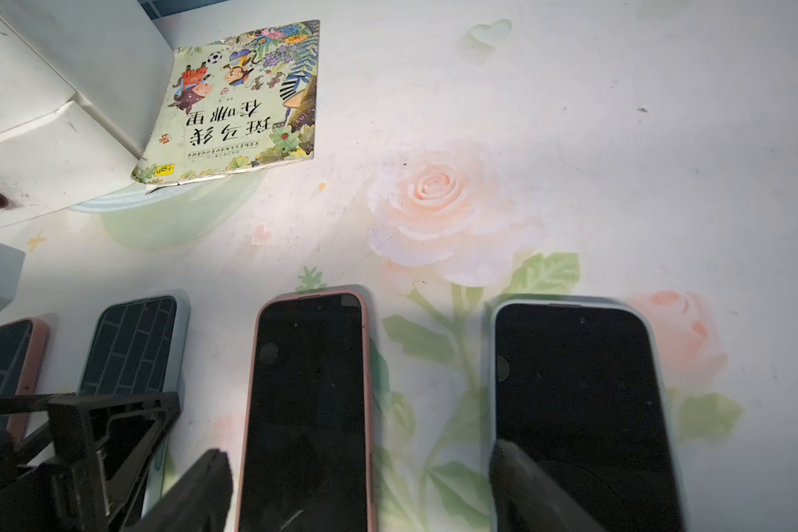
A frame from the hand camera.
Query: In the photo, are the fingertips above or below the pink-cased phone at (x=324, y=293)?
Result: below
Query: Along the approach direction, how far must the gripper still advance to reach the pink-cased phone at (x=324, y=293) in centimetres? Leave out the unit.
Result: 12.9
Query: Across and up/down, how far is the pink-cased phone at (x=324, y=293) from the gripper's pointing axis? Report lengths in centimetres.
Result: 1.9 left, then 2.7 down
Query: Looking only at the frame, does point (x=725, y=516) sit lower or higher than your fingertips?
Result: lower
